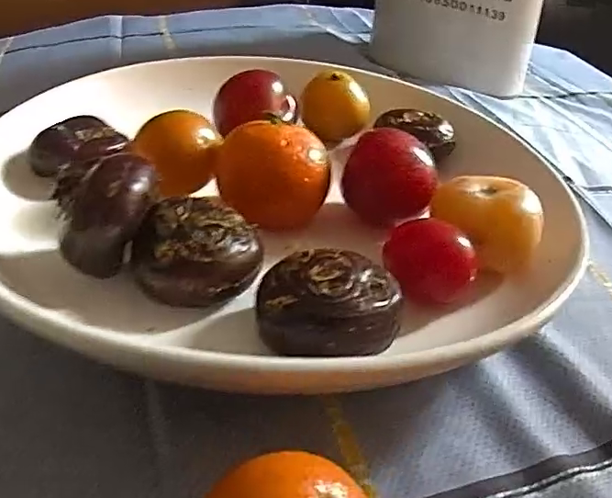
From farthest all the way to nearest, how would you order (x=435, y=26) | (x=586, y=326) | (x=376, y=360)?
(x=435, y=26)
(x=586, y=326)
(x=376, y=360)

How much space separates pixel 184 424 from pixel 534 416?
11.0cm

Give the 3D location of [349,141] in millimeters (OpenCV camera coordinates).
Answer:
(23, -59, 301)

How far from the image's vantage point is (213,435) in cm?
14.8

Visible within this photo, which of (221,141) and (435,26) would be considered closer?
(221,141)

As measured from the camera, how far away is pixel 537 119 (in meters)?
0.416

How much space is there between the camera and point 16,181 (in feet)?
0.728

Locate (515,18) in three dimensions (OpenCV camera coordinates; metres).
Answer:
(0.164, -0.193, 0.407)

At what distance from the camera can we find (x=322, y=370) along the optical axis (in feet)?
0.404

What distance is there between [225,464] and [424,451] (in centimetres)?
5.7

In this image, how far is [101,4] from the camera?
3.308ft

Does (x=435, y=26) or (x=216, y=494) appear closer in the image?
(x=216, y=494)

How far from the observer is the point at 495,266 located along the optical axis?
0.194 meters

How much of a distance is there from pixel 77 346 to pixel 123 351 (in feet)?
0.042

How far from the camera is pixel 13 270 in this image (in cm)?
17.2

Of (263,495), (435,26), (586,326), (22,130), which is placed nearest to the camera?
(263,495)

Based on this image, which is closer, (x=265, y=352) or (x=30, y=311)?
(x=30, y=311)

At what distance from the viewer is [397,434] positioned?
0.156m

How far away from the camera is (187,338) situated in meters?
0.163

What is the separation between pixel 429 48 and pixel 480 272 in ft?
0.954

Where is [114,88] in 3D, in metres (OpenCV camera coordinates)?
(-0.100, -0.091, 0.287)

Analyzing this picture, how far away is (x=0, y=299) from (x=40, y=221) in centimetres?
8.8

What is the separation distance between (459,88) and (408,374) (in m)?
0.347
